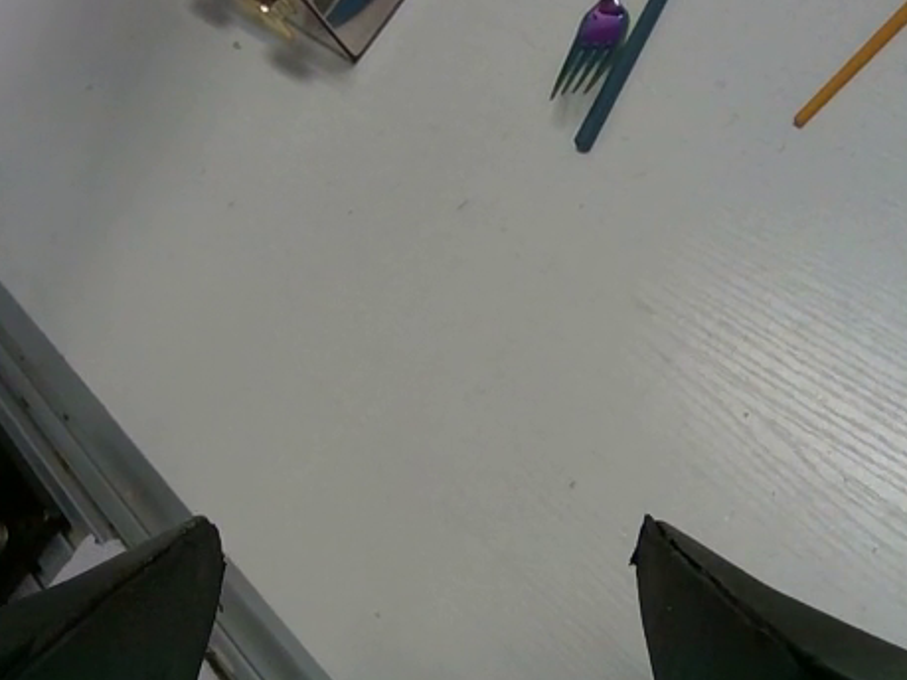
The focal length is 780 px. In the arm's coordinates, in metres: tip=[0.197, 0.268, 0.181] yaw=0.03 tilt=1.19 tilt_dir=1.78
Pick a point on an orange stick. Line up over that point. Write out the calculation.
Orange stick: pixel (898, 24)
Going straight down, the gripper lands at: (620, 600)
Error right in the picture: about 0.121 m
Error up in the picture: about 0.216 m
Picture right, in the arm's axes = (cos(yaw), sin(yaw)) = (cos(0.03), sin(0.03)) = (1.000, 0.030)
Picture up, in the arm's axes = (-sin(yaw), cos(yaw)) = (-0.030, 1.000)
Move = error right * picture right + error up * picture up = 0.121 * (1.000, 0.030) + 0.216 * (-0.030, 1.000) = (0.115, 0.220) m
Goal = tip + move = (0.197, 0.268) + (0.115, 0.220) = (0.312, 0.488) m
Length of the move = sqrt(0.115^2 + 0.220^2) = 0.248 m
Lined up before the move (within 0.02 m)? 0.248 >= 0.02, so no
